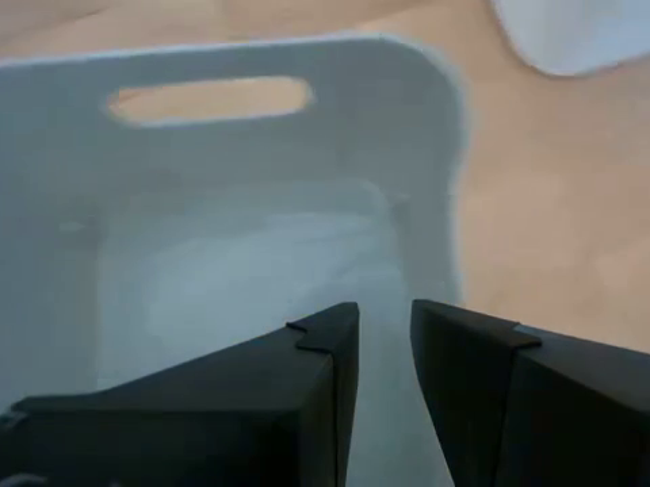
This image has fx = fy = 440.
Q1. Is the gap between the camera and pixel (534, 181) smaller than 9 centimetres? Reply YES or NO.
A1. NO.

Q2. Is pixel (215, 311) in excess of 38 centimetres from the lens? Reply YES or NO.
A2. NO.

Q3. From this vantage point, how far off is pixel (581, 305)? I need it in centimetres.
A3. Around 19.8 centimetres.

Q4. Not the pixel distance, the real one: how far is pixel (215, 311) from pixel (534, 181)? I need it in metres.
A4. Around 0.163 metres.

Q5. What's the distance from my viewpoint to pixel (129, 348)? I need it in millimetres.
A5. Around 192 millimetres.

